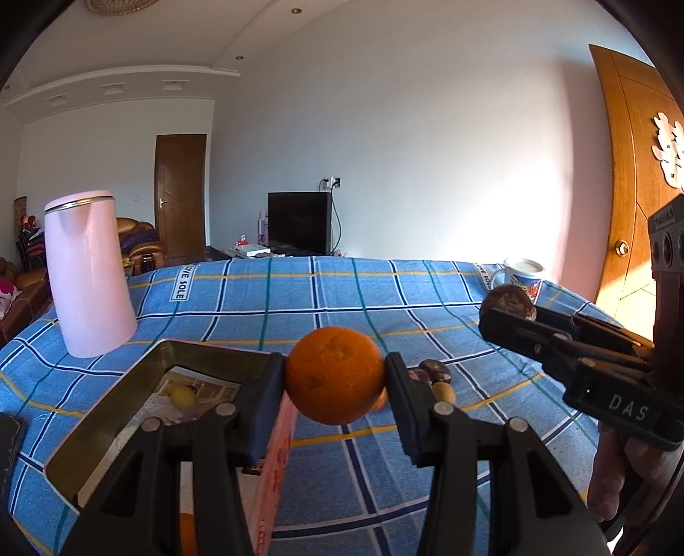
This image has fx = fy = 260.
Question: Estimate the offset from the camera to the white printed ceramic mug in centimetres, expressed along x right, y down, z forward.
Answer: (36.1, -3.7, 40.3)

